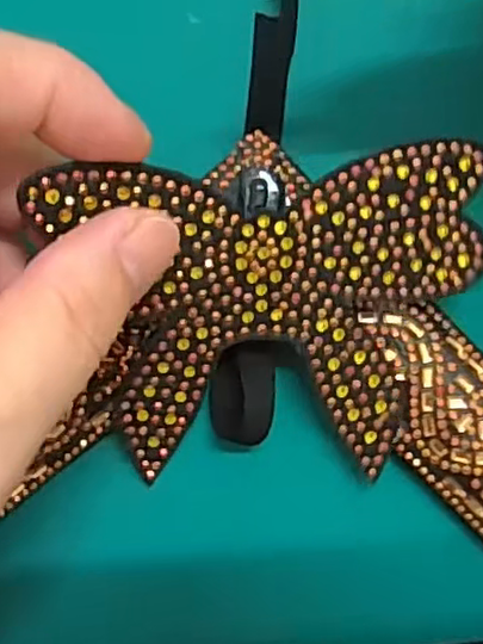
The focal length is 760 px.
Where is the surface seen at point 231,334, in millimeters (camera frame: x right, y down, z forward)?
(-2, 3, 166)

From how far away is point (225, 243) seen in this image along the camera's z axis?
0.156 meters

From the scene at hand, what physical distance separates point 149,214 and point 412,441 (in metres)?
0.082

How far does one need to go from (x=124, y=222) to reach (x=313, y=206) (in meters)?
0.041

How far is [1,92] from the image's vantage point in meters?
0.120

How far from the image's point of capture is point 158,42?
0.619 feet

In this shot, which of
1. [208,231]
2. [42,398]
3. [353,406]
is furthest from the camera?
[353,406]

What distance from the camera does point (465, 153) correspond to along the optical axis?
0.157 metres

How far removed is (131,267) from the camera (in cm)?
13.8

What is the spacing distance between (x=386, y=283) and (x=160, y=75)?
3.03 inches

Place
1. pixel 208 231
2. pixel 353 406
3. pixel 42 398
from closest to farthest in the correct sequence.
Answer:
pixel 42 398 → pixel 208 231 → pixel 353 406

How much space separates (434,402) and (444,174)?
51 mm

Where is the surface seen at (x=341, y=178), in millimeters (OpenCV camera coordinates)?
(20, -29, 155)

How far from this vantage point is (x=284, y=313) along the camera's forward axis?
16.6 cm

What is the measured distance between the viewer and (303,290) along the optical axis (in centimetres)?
16.5

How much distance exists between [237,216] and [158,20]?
66mm

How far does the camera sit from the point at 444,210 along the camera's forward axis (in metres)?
0.162

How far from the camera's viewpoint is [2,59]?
0.390 feet

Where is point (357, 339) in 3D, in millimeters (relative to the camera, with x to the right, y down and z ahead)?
(26, 4, 170)

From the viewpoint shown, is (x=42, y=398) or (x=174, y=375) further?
(x=174, y=375)

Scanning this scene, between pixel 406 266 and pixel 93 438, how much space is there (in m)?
0.081

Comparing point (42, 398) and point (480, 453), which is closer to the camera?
point (42, 398)

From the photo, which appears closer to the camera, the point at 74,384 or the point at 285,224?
the point at 74,384
